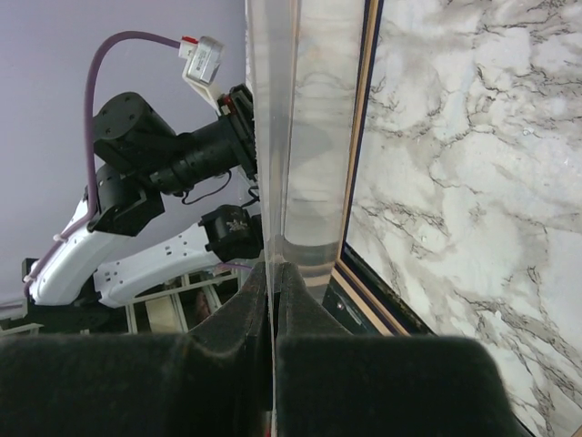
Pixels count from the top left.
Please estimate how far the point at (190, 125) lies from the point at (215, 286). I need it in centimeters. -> 250.6 centimeters
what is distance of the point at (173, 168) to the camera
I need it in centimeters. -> 39.7 centimeters
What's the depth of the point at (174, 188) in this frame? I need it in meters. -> 0.410 meters
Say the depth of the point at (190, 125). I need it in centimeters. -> 76.6 centimeters
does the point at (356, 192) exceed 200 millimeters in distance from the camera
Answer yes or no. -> yes
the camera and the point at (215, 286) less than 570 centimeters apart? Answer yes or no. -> yes
